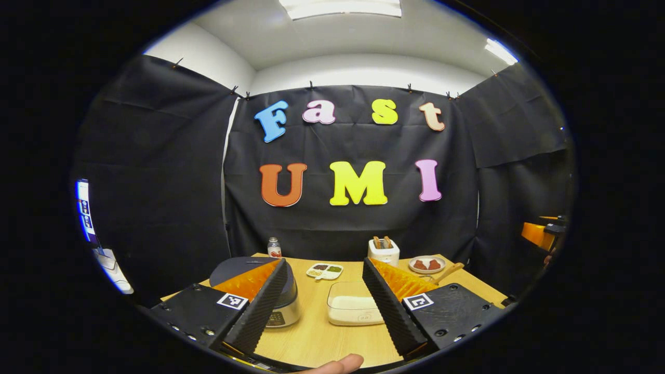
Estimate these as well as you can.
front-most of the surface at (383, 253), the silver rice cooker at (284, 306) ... silver rice cooker at (284, 306)
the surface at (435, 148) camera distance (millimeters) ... 873
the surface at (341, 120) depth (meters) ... 0.978
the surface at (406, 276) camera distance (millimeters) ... 95
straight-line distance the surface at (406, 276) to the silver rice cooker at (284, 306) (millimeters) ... 317
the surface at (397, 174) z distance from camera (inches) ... 36.3
